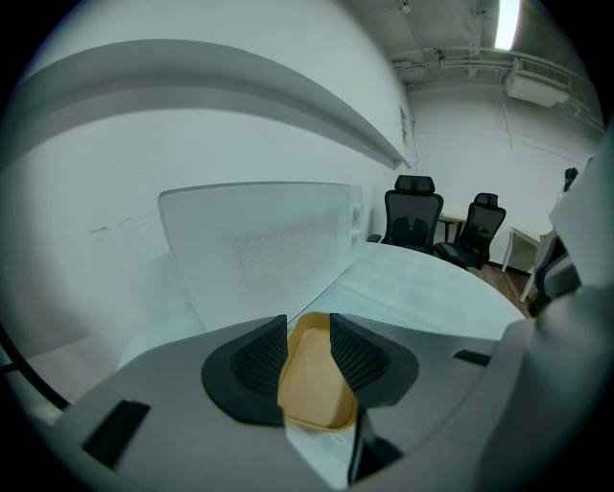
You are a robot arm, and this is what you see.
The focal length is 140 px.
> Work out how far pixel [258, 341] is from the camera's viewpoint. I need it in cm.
The camera is 7.1 cm from pixel [258, 341].
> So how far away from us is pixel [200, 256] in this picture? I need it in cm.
12.2 cm or so.
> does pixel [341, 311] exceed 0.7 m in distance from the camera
No
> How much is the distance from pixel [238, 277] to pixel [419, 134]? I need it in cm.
Estimated: 328.2 cm.
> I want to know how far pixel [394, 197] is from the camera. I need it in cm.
It's about 117.8 cm away.
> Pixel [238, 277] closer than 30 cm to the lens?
Yes
